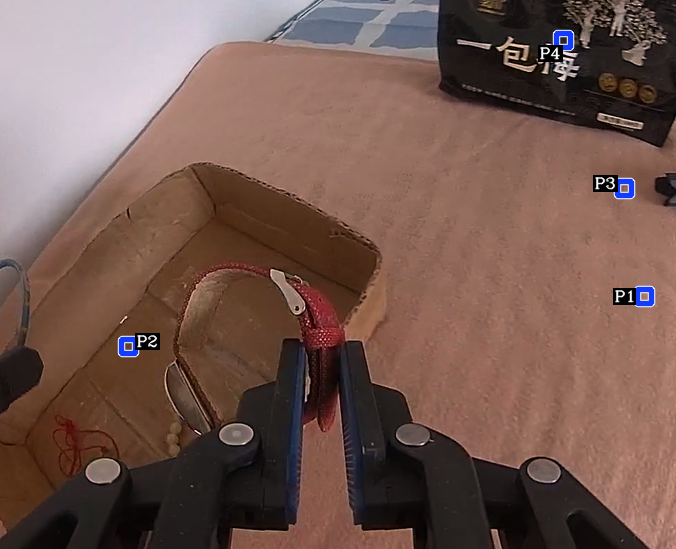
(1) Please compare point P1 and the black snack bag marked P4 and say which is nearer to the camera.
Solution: Point P1 is closer.
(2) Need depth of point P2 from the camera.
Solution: I'd estimate 10.9 inches.
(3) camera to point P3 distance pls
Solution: The depth is 11.4 inches.
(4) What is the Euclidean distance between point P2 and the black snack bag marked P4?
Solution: Straight line: 16.7 inches.
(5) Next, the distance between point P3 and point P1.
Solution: About 4.0 inches, straight-line.
